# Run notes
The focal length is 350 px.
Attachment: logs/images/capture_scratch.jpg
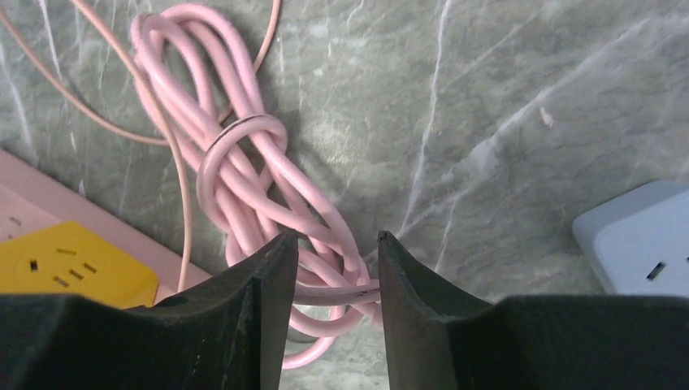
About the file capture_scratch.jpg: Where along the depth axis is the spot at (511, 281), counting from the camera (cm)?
16.7 cm
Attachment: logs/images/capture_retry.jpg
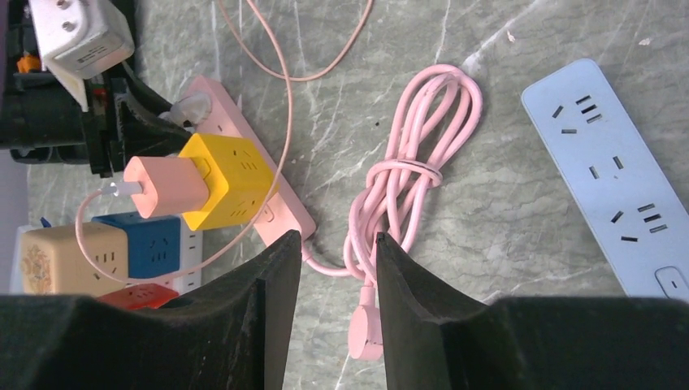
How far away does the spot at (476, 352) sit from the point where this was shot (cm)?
3.9 cm
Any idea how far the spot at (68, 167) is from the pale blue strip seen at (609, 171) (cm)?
67.7 cm
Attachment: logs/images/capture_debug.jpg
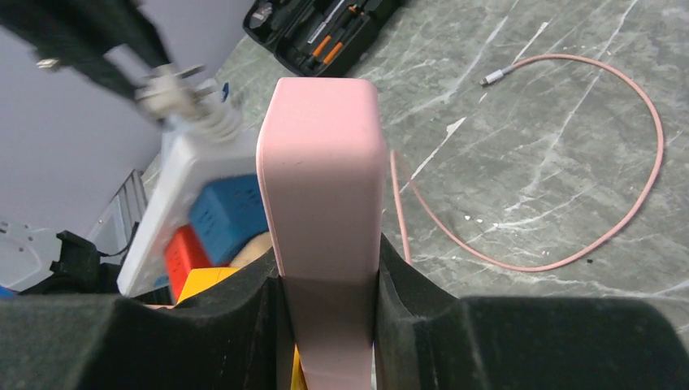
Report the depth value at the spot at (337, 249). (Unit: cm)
8.9 cm
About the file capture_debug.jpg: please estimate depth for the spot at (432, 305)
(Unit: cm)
7.6 cm
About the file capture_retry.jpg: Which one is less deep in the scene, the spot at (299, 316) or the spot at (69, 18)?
the spot at (69, 18)
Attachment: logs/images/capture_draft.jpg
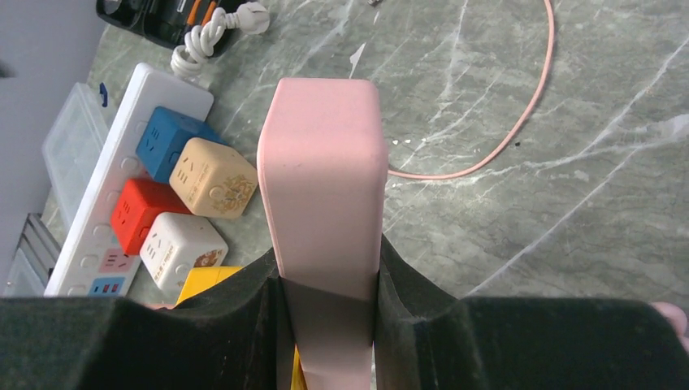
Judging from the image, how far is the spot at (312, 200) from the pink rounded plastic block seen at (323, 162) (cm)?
1.0 cm
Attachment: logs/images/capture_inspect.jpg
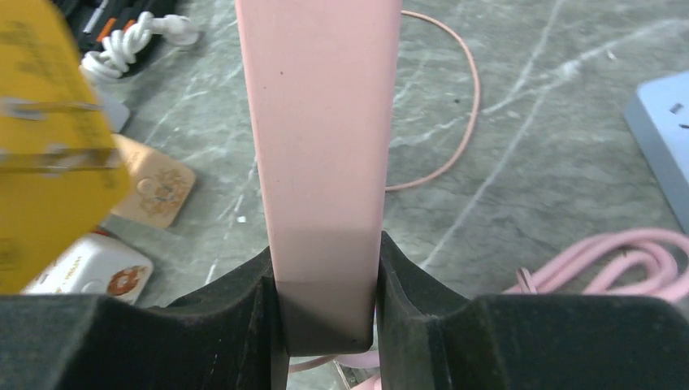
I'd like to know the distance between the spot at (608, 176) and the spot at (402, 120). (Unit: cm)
15.0 cm
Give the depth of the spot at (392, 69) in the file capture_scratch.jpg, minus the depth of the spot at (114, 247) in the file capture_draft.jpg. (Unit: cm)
-24.5 cm
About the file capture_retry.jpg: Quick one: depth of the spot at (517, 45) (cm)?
24.6 cm
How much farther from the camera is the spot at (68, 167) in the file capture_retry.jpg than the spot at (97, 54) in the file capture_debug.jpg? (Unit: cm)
33.9 cm
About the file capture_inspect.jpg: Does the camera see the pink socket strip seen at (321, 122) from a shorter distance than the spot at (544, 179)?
yes
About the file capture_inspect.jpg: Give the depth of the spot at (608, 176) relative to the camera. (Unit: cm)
23.5 cm
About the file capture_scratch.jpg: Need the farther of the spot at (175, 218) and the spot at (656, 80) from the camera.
the spot at (175, 218)
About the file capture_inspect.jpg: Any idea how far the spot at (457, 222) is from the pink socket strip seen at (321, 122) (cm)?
20.3 cm
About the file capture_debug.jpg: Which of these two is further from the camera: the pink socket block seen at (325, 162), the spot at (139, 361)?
the pink socket block seen at (325, 162)
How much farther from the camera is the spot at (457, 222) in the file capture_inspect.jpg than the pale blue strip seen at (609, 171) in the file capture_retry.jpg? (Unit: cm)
4.8 cm
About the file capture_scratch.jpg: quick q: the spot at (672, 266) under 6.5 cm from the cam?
no
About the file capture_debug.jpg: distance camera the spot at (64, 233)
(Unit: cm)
45.4 cm
